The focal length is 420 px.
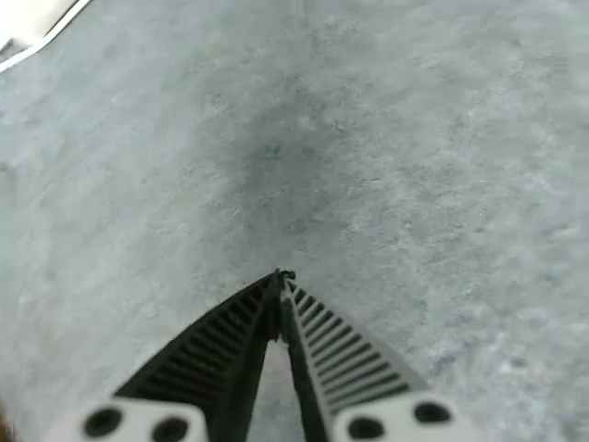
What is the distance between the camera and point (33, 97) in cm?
24.1

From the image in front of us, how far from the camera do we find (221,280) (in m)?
0.204

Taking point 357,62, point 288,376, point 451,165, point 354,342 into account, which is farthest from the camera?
point 357,62

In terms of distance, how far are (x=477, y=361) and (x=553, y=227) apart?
7.4 cm

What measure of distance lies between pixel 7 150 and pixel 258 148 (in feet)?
0.461

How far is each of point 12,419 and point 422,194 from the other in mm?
222

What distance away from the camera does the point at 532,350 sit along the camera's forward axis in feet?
0.606

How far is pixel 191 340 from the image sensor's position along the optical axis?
0.099 metres

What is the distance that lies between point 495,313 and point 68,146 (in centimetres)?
23.4

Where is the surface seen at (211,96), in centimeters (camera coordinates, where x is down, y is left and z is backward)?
(-6.9, 4.6, -23.3)

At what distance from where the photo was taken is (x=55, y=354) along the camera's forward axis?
0.199 metres

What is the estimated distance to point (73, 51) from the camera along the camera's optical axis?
248 mm

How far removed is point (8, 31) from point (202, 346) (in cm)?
25.1

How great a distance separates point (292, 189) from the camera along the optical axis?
0.704 ft

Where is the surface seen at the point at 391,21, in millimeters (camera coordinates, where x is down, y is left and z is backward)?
(-113, -55, -238)

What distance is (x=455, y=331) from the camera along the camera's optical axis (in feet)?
0.620

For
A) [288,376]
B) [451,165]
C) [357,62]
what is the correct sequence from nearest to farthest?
[288,376] → [451,165] → [357,62]

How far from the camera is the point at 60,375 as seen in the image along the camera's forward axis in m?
0.196

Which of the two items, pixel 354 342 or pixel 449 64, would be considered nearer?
pixel 354 342

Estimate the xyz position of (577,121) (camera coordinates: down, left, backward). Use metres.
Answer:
(-0.051, -0.145, -0.214)

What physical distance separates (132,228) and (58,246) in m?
0.039

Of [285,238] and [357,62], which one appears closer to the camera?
[285,238]
